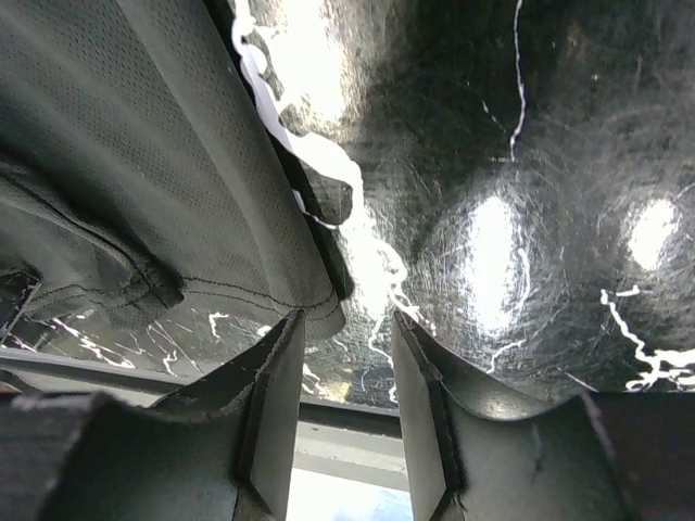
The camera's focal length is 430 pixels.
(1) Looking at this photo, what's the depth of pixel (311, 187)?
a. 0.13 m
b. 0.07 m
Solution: a.
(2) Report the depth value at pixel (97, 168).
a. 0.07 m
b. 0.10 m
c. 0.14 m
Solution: c.
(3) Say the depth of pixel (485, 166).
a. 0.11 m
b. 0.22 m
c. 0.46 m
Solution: a.
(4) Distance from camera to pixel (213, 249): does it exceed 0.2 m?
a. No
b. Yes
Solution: a.
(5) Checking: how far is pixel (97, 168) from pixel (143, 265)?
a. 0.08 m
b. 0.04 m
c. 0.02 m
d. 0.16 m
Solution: b.
